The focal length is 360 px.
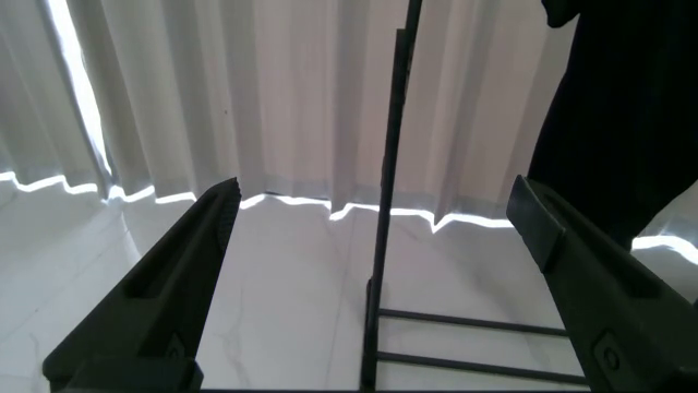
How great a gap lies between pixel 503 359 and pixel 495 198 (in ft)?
2.36

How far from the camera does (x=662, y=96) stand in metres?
0.55

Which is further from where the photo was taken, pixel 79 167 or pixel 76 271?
pixel 79 167

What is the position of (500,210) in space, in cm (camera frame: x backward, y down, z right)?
(-142.7, 4.6, 62.0)

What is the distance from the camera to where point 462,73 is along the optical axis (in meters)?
1.18

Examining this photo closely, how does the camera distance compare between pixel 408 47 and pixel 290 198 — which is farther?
pixel 290 198

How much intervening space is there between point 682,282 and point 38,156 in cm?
245.8

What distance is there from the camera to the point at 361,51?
3.945 feet

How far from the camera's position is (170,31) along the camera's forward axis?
1.15 m

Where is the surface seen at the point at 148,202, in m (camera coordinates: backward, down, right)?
(-1.408, 0.015, -0.794)

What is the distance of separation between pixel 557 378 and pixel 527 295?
298 millimetres

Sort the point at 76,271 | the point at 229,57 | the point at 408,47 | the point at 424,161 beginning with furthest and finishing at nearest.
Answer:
the point at 424,161
the point at 229,57
the point at 76,271
the point at 408,47

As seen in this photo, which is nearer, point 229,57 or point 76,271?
point 76,271

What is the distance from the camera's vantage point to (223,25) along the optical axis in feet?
3.78

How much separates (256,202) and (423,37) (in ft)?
2.89

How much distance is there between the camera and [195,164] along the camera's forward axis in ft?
4.53

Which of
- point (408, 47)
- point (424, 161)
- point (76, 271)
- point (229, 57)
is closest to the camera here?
point (408, 47)

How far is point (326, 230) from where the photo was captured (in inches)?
52.57

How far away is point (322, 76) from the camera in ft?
4.11

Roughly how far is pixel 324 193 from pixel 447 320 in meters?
0.73

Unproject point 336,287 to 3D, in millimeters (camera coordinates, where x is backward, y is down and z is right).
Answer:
(-1080, 271, -32)

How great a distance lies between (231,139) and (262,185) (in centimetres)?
23.7

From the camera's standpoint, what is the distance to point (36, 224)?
4.055 feet
